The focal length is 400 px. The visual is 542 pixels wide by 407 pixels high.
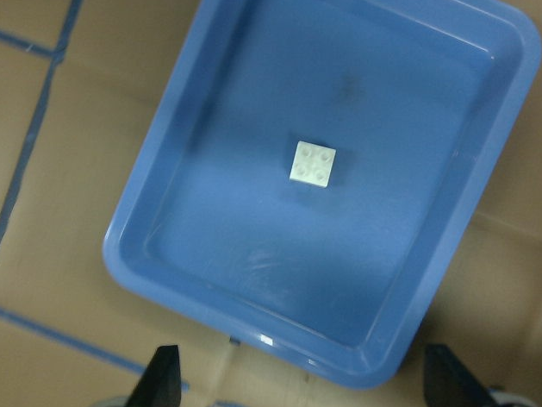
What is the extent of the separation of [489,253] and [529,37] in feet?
0.58

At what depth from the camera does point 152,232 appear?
35.9cm

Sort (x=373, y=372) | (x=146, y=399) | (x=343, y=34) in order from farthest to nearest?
(x=343, y=34), (x=373, y=372), (x=146, y=399)

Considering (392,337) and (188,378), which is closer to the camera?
(392,337)

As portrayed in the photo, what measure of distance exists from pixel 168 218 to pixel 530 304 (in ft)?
1.08

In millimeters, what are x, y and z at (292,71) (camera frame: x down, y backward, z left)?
(-116, -350, -19)

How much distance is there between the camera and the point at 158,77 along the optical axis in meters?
0.36

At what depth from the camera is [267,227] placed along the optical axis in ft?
1.17

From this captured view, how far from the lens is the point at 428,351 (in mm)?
142

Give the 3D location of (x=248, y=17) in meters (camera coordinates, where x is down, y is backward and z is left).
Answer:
(-0.162, -0.350, 0.020)

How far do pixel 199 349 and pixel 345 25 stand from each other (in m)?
0.32

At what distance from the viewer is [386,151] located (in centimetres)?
34.8

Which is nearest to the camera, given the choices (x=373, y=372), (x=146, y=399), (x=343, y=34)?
(x=146, y=399)

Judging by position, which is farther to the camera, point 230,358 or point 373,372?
point 230,358

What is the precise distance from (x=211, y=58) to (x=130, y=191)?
132mm

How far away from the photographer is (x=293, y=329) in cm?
34.8

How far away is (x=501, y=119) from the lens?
0.31 m

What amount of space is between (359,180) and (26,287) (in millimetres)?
321

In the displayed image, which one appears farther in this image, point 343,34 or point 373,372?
point 343,34

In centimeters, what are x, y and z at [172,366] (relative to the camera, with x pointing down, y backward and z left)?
(5.5, -13.4, 3.3)

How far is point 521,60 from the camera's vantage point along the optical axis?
311 mm

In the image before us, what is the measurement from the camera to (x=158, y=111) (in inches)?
12.85

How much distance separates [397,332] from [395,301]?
2.8cm
